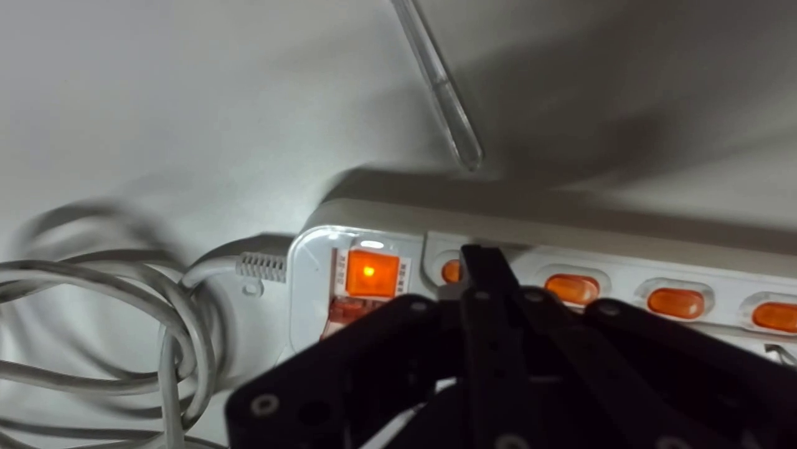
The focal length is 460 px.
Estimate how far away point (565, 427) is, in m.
0.084
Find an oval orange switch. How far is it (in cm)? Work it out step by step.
Position in the image: (576, 289)
Opposite edges: (544, 286), (599, 292)
Span in pixels = √((599 - 544)² + (292 - 286)²) = 55 px
Actual span ≈ 2.3 cm
Distance = focal length · actual span / span in pixels = 460 · 2.3 / 55 = 19.2 cm
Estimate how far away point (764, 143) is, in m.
0.196
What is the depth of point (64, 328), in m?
0.254
